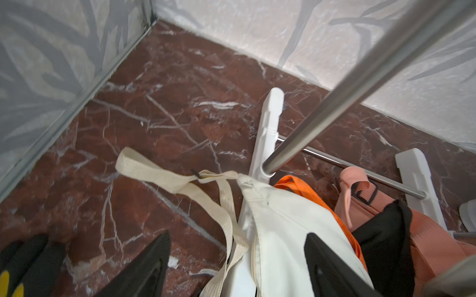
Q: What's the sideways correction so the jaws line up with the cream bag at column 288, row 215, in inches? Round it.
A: Right by 3 inches
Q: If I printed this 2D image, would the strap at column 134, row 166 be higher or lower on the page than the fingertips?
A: Higher
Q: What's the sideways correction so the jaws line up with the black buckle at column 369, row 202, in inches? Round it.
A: Right by 10 inches
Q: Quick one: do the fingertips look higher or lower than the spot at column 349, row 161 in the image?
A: Lower
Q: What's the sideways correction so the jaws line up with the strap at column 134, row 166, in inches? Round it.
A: Left by 6 inches
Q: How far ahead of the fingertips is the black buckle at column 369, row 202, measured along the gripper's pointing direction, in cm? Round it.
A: 18 centimeters
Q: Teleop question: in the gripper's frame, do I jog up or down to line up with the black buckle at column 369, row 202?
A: Down
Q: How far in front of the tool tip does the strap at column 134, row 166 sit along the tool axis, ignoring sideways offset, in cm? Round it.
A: 14 centimeters
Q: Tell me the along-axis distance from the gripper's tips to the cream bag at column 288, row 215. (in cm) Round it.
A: 10 centimeters
